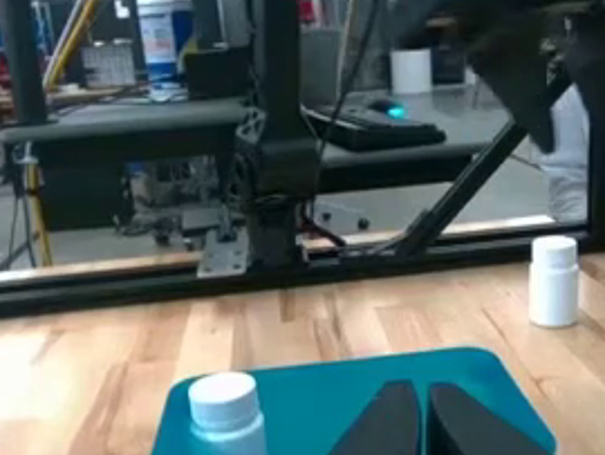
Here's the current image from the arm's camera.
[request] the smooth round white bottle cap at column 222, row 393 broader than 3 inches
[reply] No
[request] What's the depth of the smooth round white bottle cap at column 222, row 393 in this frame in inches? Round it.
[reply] 15 inches
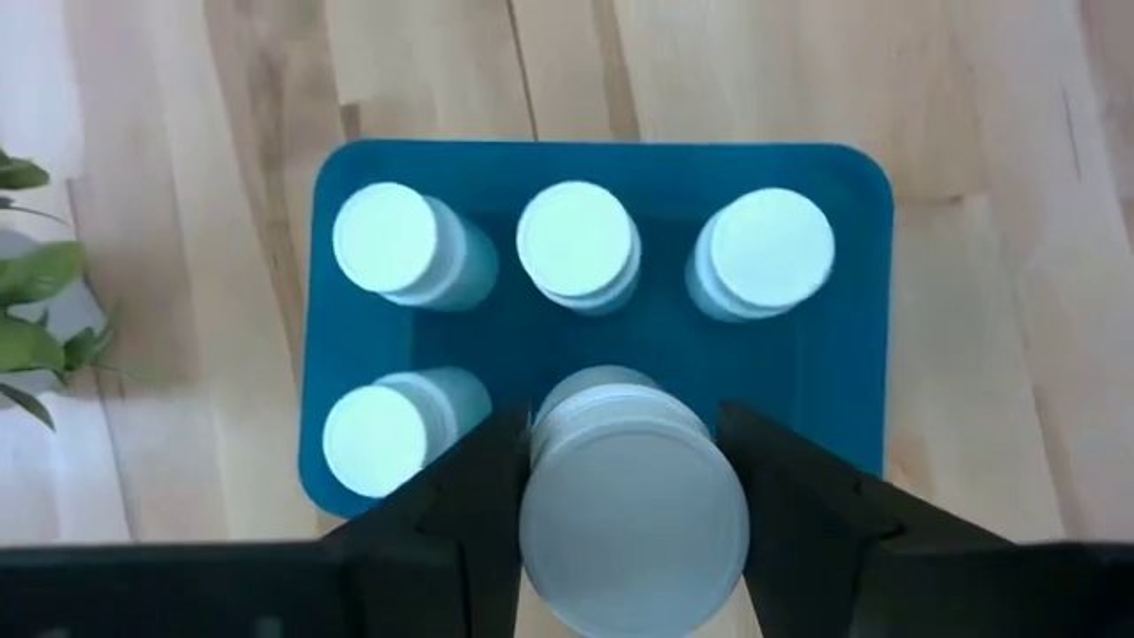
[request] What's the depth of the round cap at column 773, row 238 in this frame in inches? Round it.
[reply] 7 inches
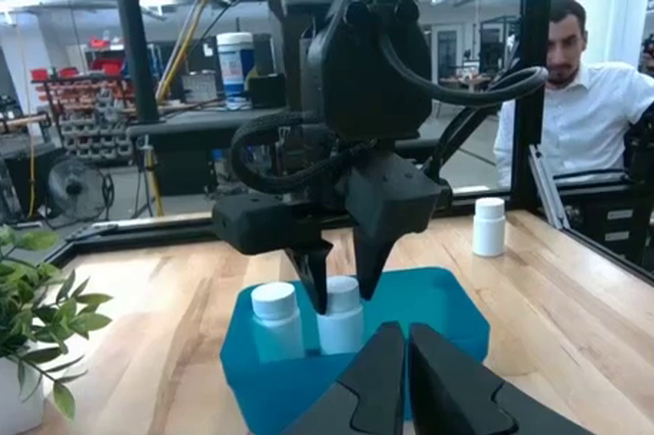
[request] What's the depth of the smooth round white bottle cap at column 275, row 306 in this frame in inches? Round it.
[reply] 15 inches
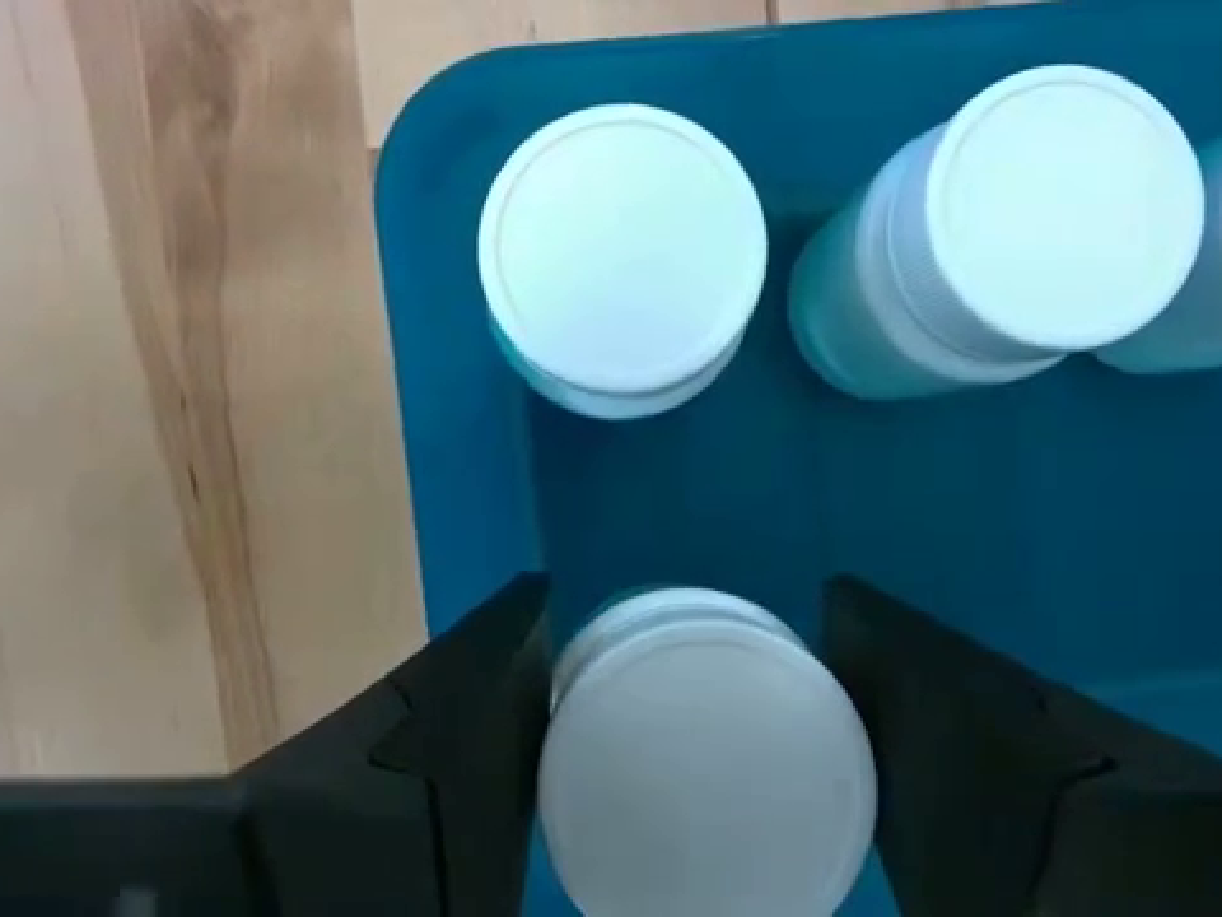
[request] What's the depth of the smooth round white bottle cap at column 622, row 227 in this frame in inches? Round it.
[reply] 4 inches
